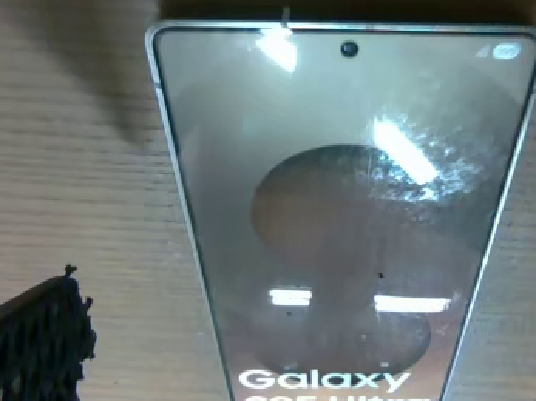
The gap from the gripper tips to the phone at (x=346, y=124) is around 0.04 m.
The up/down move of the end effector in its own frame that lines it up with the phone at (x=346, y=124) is 0.03 m up.
